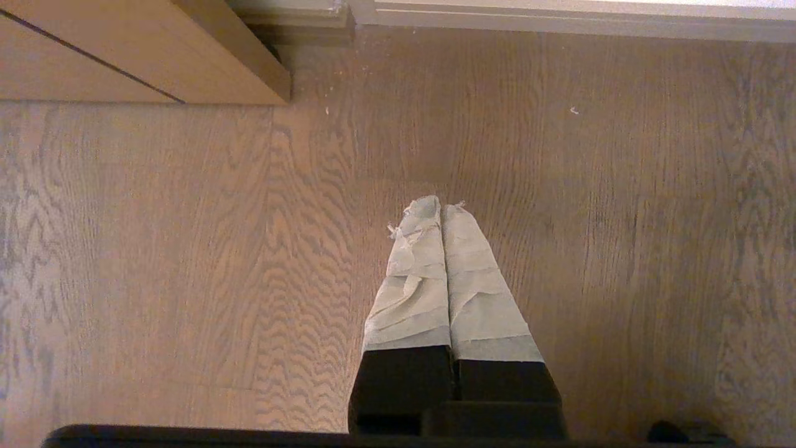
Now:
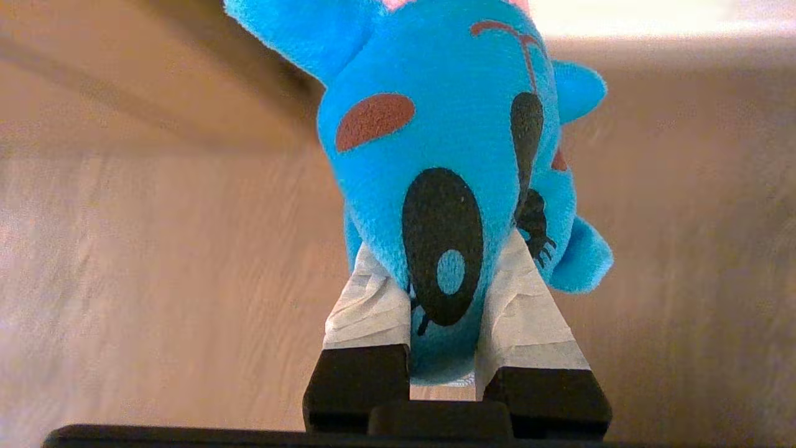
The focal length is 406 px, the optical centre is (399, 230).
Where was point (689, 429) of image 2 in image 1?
[645, 395]
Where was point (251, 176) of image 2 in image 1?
[217, 135]
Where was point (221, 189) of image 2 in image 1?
[184, 148]
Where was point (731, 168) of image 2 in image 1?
[701, 146]
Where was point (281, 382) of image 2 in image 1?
[247, 351]
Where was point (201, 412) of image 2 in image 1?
[163, 380]
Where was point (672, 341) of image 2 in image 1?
[635, 312]
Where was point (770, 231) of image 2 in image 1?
[732, 208]
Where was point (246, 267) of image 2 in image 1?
[211, 232]
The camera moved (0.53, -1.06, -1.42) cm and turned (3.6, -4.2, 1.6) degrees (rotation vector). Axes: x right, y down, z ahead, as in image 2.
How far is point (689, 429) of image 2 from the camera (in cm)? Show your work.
Same point in image 1: (645, 395)
Lens distortion: small
With the camera's turn undone = (645, 395) rotated by (-3.6, 4.2, -1.6) degrees = (701, 427)
Shift in x = 701 − 689 = 12 px
Pixels from centre = 701 − 399 = 302 px
Depth = (focal length × move right − pixels from centre × move ahead) / shift = (406 × 0.53 − 302 × (-1.42)) / 12 = (215.18 − (-428.84)) / 12 = 644.02 / 12 = 53.7 cm
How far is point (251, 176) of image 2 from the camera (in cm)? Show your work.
Same point in image 1: (217, 135)
Lens distortion: small
With the camera's turn undone = (217, 135) rotated by (-3.6, 4.2, -1.6) degrees = (251, 168)
Shift in y = 168 − 176 = -8 px, too small to triangulate
Depth by eye ≈ 61.6 cm
